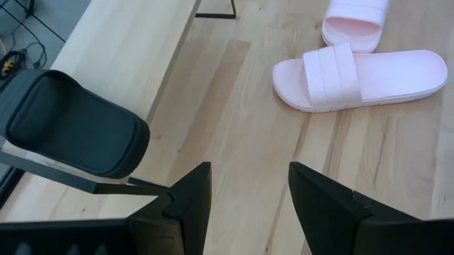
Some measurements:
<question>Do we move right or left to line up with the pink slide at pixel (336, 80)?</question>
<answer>Right</answer>
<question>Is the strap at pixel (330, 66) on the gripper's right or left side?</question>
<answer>Right</answer>
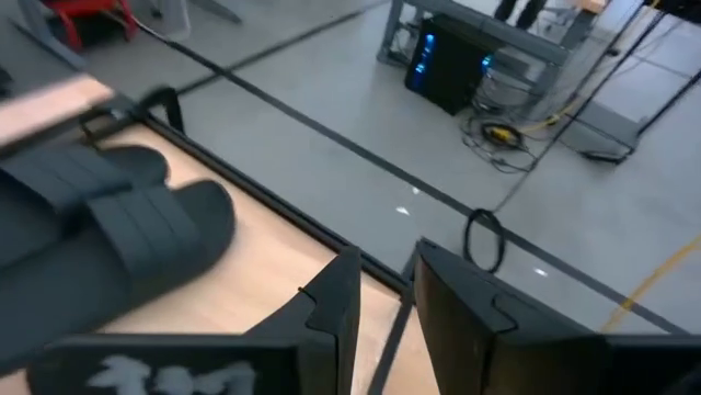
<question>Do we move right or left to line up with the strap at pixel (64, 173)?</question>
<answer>Left</answer>
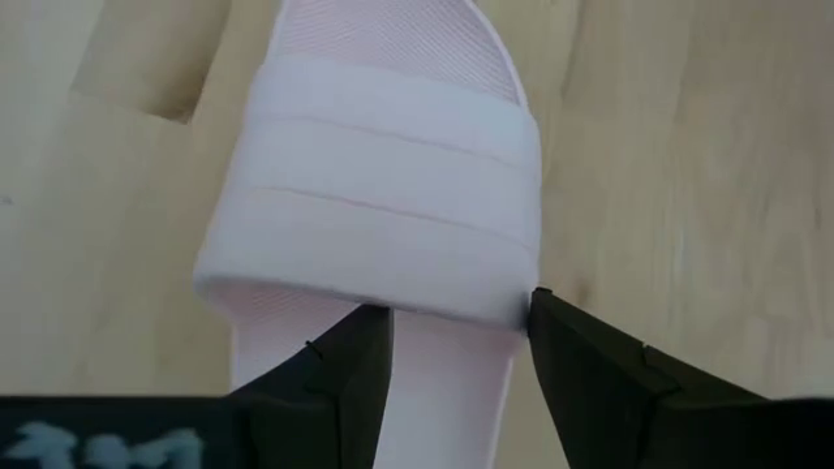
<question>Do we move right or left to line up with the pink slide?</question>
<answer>Left</answer>
